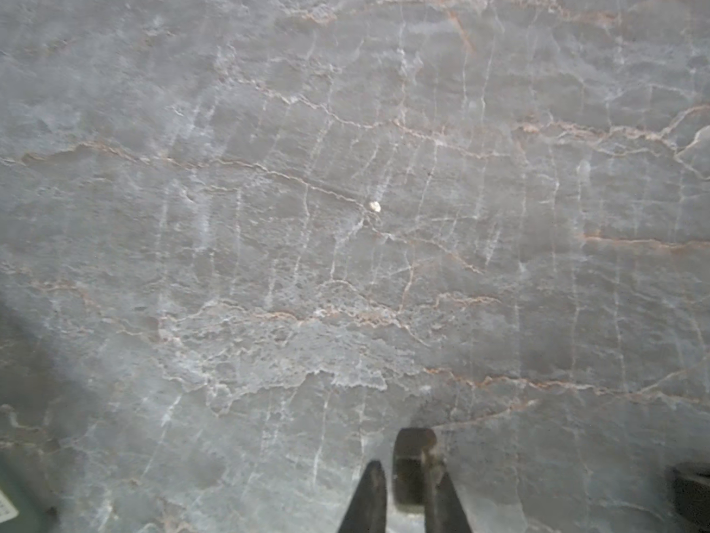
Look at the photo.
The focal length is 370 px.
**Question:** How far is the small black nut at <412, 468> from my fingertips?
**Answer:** About 0.5 centimetres from the small black nut at <412, 468>.

